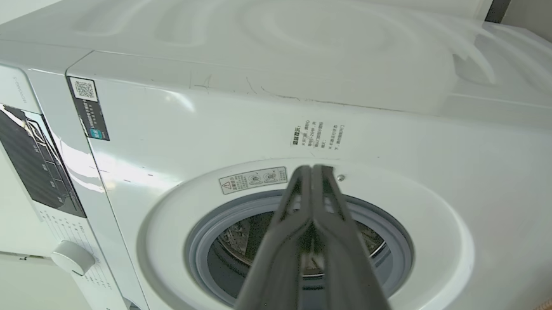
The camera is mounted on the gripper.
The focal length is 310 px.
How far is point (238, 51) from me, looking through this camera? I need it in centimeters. 35.9
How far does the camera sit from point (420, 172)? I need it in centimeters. 32.0
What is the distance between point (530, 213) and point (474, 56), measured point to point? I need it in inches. 9.6
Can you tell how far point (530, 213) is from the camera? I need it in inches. 13.7
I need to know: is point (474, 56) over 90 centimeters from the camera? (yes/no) No
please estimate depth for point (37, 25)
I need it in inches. 14.0
